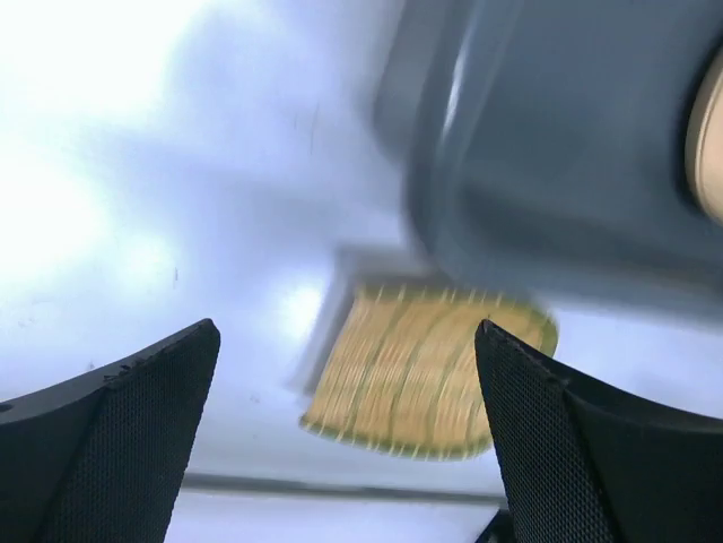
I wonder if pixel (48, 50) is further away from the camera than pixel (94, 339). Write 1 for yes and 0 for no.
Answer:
0
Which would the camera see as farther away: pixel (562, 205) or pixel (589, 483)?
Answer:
Pixel (562, 205).
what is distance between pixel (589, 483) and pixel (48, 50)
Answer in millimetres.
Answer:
281 mm.
